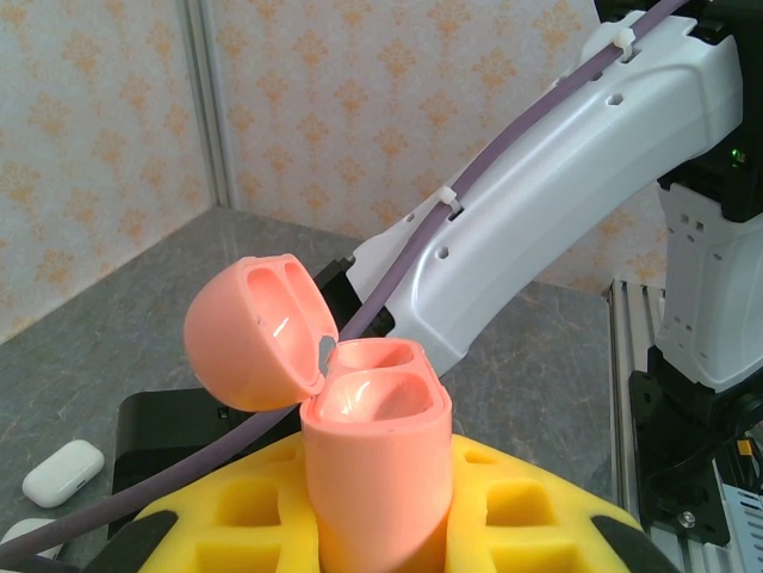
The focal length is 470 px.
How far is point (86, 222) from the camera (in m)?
0.671
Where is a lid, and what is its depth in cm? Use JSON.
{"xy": [258, 322], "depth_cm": 5.6}
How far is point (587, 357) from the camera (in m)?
0.595
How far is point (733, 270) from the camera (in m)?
0.282
